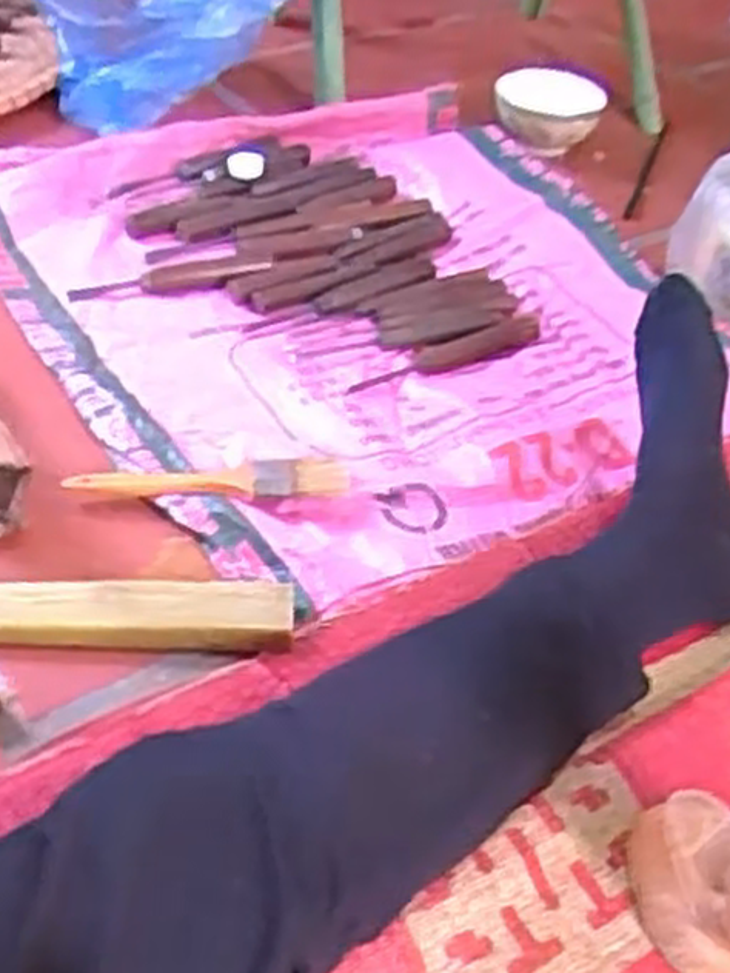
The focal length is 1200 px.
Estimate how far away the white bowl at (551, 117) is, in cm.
116.9
